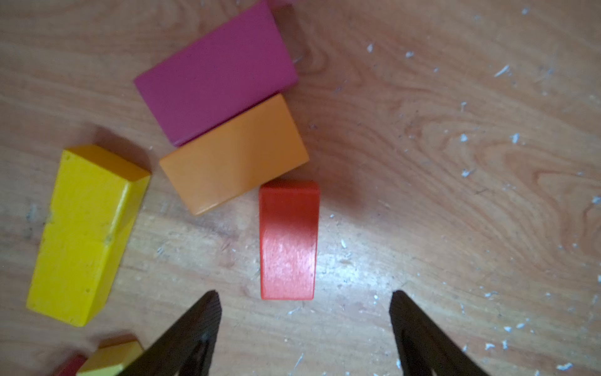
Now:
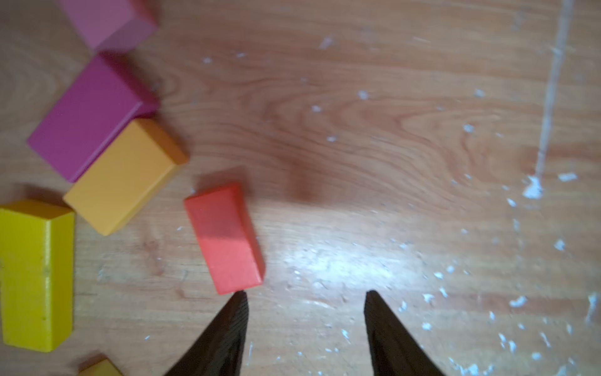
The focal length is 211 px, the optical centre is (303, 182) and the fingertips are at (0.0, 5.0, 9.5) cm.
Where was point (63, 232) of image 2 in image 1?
[135, 197]
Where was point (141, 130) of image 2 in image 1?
[287, 109]
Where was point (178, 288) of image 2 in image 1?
[243, 285]
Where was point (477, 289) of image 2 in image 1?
[535, 348]
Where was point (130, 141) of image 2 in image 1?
[268, 118]
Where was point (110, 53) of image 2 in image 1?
[270, 3]
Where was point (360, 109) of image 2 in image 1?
[506, 152]
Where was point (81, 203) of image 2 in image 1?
[177, 172]
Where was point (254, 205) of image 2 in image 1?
[360, 220]
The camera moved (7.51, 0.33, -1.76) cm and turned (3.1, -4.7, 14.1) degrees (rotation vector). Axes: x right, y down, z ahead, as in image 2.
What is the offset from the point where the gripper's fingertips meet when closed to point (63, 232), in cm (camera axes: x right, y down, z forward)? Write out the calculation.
Same point in image 1: (135, 197)
Lens distortion: small
With the camera's turn undone = (135, 197) rotated by (-3.1, 4.7, -14.1) degrees = (169, 244)
Shift in x = 169 - 63 = 106 px
Pixels from centre = 169 - 303 = -134 px
Depth = (focal length · move right - pixels from centre · move ahead) / shift = (211 · 7.51 - (-134) · (-1.76)) / 106 = (1584.61 - 235.84) / 106 = 1348.77 / 106 = 12.7 cm
Right of the camera ≈ -14.5 cm
Down from the camera ≈ 2.8 cm
From the fingertips = (right, down, depth) - fingertips = (-14.5, 2.8, 12.7) - (0.0, 5.0, 9.5) = (-14.5, -2.2, 3.2) cm
Between the fingers? no
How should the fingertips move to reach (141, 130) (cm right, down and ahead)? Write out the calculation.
Same point in image 1: (287, 109)
Lens distortion: small
With the camera's turn undone = (287, 109) rotated by (-3.1, 4.7, -14.1) degrees = (289, 126)
Shift in x = 289 - 141 = 148 px
Pixels from centre = 289 - 303 = -14 px
Depth = (focal length · move right - pixels from centre · move ahead) / shift = (211 · 7.51 - (-14) · (-1.76)) / 148 = (1584.61 - 24.64) / 148 = 1559.97 / 148 = 10.5 cm
Right of the camera ≈ -8.1 cm
Down from the camera ≈ -2.4 cm
From the fingertips = (right, down, depth) - fingertips = (-8.1, -2.4, 10.5) - (0.0, 5.0, 9.5) = (-8.1, -7.4, 1.0) cm
Between the fingers? no
